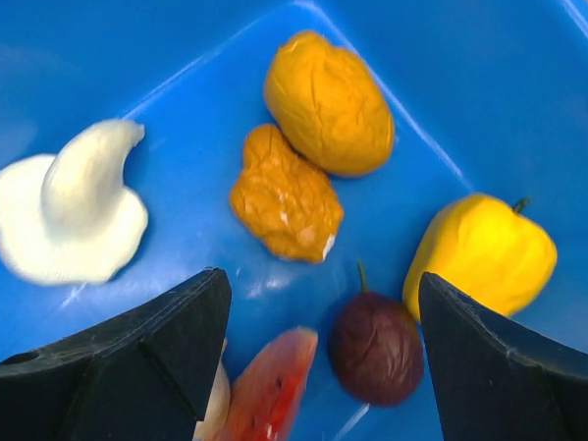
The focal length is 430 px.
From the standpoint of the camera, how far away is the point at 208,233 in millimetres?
268

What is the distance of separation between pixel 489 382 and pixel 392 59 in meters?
0.26

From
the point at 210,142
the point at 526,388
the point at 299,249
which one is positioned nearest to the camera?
the point at 526,388

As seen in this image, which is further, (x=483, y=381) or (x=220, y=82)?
(x=220, y=82)

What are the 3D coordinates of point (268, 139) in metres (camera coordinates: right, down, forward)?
(-0.015, -0.049, 0.263)

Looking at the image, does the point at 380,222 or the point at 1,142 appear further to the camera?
the point at 380,222

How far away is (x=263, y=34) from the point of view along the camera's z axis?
292mm

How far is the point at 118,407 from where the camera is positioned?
0.08 meters

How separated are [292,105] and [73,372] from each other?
0.20 m

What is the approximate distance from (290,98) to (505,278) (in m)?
0.16

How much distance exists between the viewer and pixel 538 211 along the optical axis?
0.860ft

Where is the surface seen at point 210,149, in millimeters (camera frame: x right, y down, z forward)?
(-52, -44, 276)

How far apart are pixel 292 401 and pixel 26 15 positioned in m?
0.20

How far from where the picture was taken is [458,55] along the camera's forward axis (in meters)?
0.25

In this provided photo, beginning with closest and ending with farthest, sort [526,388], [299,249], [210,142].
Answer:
[526,388] < [299,249] < [210,142]

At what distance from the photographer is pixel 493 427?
0.240ft

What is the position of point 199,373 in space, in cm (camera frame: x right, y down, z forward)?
(-2.7, 4.4, 12.3)

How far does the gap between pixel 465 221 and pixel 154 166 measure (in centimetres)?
18.8

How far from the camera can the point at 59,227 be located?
0.771 feet

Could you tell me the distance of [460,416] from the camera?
0.09 m

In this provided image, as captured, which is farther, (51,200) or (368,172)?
(368,172)

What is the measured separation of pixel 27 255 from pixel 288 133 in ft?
0.51

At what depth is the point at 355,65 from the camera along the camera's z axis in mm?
243
